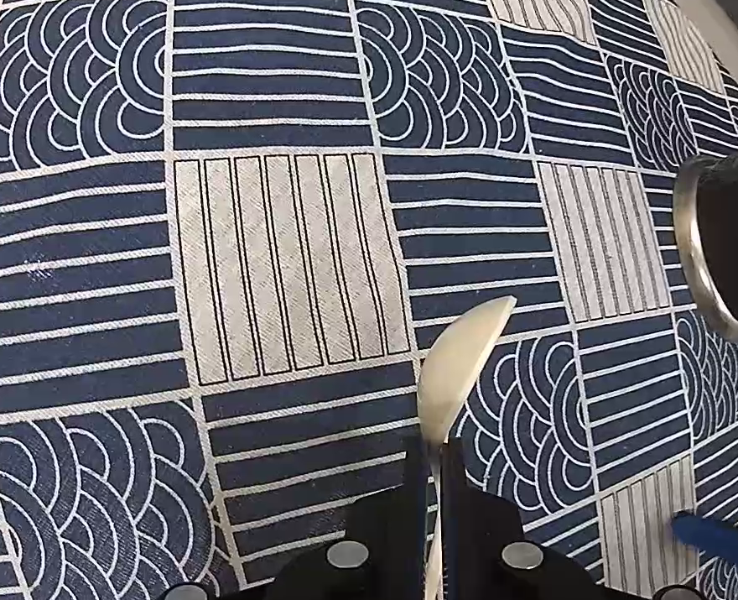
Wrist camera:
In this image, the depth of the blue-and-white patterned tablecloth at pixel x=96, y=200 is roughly 146 mm.
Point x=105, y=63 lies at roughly 152 mm from the camera.
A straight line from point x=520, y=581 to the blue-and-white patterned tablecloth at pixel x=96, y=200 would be 154 mm long.
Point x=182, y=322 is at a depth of 150 mm.
